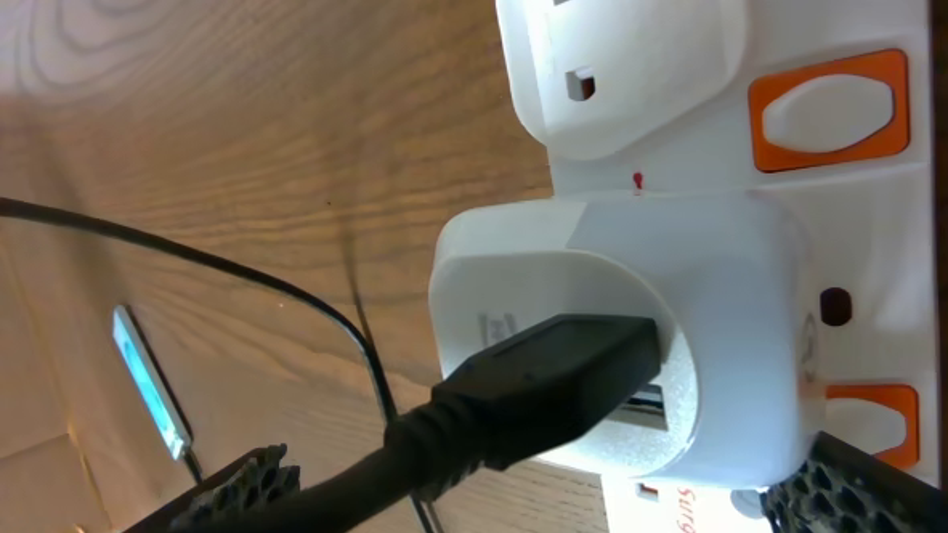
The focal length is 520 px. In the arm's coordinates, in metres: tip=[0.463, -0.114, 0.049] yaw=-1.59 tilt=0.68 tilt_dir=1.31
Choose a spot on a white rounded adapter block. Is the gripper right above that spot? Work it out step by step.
White rounded adapter block: at (618, 60)
Going straight down, the gripper lands at: (649, 362)
Offset right in the image ≈ 0.003 m
Offset up in the image ≈ 0.073 m
Image right, in the arm's axes = (cos(yaw), sin(yaw)) = (cos(-1.59), sin(-1.59)) = (-0.019, -1.000)
Image up, in the arm's axes = (-sin(yaw), cos(yaw)) = (1.000, -0.019)
Move = offset right * image right + offset up * image up = 0.003 * (-0.019, -1.000) + 0.073 * (1.000, -0.019) = (0.073, -0.004) m
Target = tip + move = (0.463, -0.114) + (0.073, -0.004) = (0.536, -0.118) m
Length of the move = sqrt(0.073^2 + (-0.004)^2) = 0.073 m
Lined up (within 0.02 m)? 0.073 >= 0.02, so no
